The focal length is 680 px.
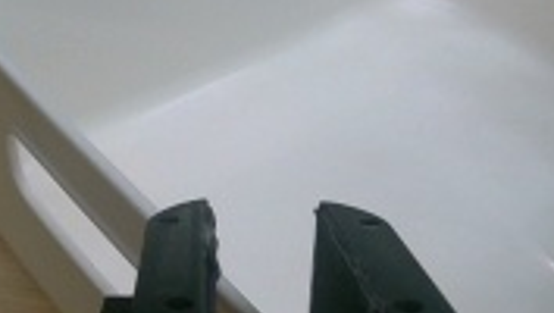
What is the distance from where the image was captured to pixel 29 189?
0.582 ft

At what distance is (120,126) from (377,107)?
0.108 m

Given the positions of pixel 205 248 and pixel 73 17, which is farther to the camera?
pixel 73 17

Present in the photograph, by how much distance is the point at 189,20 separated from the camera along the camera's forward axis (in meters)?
0.263

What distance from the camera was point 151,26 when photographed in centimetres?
25.1

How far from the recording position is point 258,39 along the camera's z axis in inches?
11.65

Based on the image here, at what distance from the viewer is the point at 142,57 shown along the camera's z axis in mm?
254

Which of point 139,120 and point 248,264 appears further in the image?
point 139,120

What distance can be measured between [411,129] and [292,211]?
7.4cm

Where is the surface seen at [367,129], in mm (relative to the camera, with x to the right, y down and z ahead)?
(36, -10, 284)

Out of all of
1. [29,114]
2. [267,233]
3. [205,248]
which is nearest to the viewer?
[205,248]

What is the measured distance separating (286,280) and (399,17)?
0.175m

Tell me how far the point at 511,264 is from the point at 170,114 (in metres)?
0.138

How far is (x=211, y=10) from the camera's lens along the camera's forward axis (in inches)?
10.58

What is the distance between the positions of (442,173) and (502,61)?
0.094 metres

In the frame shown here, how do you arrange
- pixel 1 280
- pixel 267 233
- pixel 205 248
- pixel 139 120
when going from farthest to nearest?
pixel 139 120 > pixel 267 233 > pixel 1 280 > pixel 205 248

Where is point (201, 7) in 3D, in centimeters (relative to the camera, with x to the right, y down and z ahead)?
(-2.9, -5.6, 26.4)

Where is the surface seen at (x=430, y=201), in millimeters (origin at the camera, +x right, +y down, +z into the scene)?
(56, 18, 262)

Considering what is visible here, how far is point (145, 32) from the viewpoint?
0.250 meters

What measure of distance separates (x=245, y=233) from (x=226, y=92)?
2.88 inches

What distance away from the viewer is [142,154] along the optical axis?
0.250 metres

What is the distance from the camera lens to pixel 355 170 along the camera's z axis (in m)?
0.265

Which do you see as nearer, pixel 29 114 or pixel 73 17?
pixel 29 114
